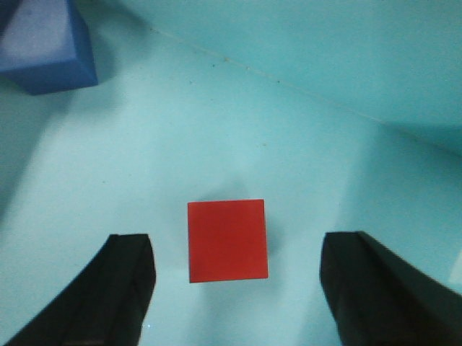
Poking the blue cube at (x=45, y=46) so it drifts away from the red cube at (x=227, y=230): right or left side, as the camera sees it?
Right

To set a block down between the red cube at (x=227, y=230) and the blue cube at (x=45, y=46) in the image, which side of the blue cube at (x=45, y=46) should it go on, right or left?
Right

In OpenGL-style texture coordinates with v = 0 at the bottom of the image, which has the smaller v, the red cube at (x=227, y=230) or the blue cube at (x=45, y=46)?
The red cube

